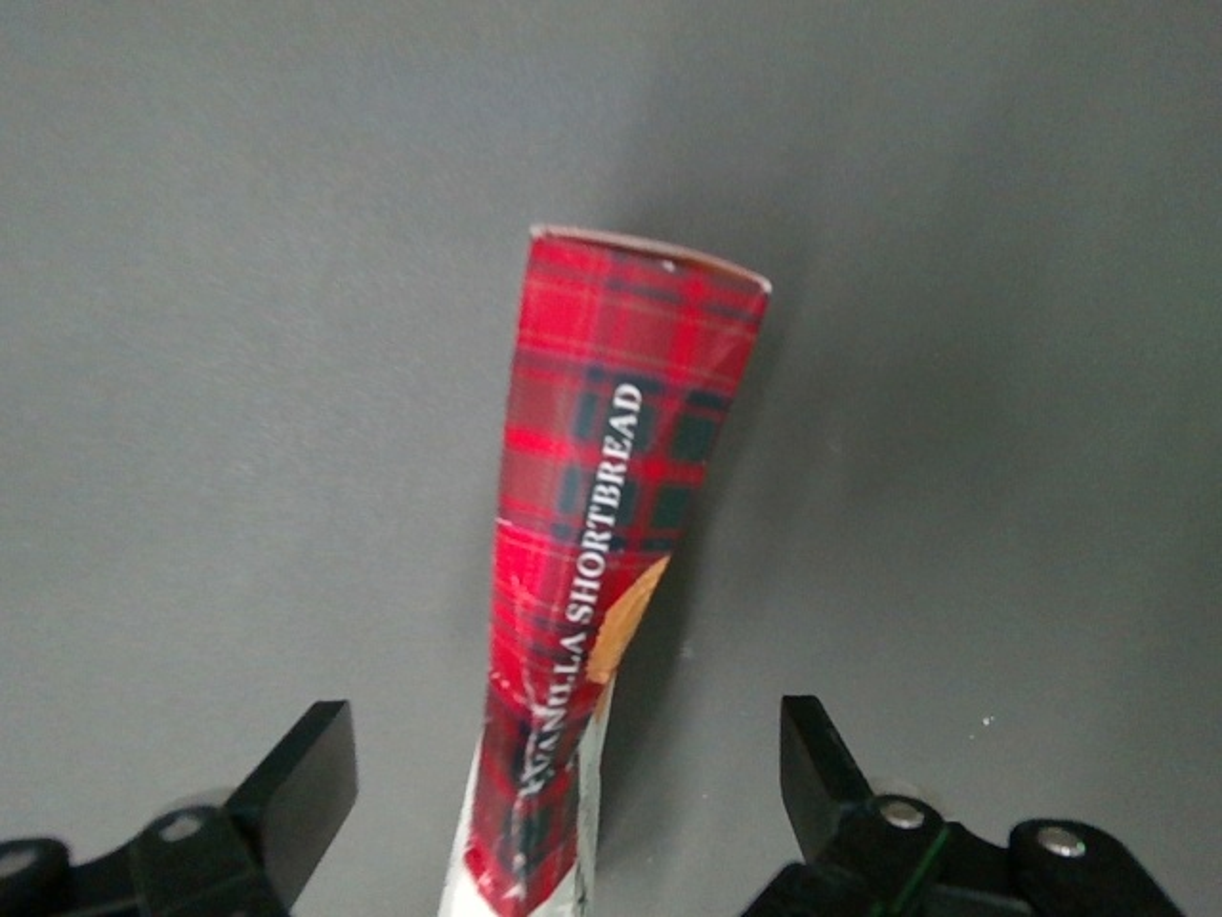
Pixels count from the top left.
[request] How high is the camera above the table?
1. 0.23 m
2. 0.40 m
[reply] 1.
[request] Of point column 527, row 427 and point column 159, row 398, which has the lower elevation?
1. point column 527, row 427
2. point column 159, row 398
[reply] 2.
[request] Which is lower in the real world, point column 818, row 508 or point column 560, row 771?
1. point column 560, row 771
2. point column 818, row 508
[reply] 2.
